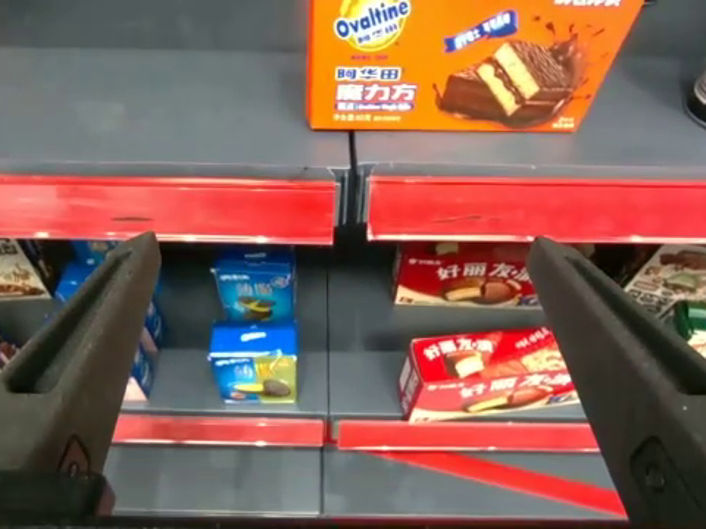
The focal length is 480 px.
### From the camera's point of view, is pixel 50,193 or pixel 241,331 farther away?
pixel 241,331

### please estimate depth for pixel 437,63
Answer in mm.
291

### Compute the depth of pixel 639,462 in camera coordinates. Answer in mm.
86

